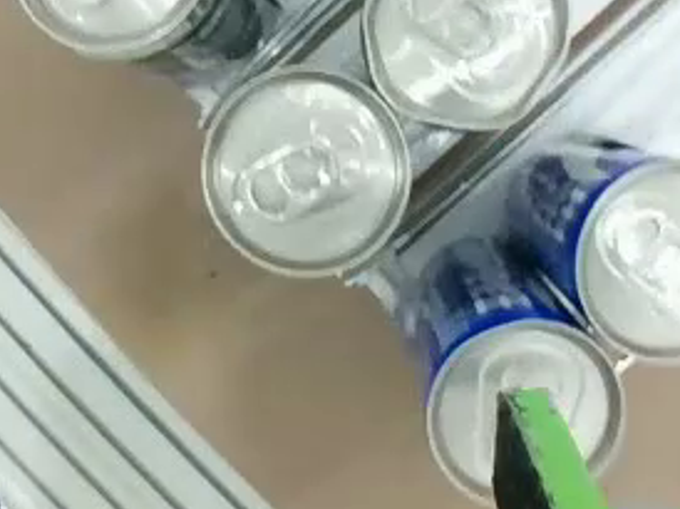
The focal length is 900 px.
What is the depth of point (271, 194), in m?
0.219
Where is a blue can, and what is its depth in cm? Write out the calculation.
Pixel: (648, 242)
Endpoints: (605, 336), (659, 158)
Apparent size = sqrt((659 - 605)^2 + (336 - 158)^2) = 186 px
Physical size ≈ 4.6 cm
Depth = focal length * physical size / apparent size = 900 * 4.6 / 186 = 22.3 cm
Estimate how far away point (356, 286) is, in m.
0.365
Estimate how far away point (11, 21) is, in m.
0.362
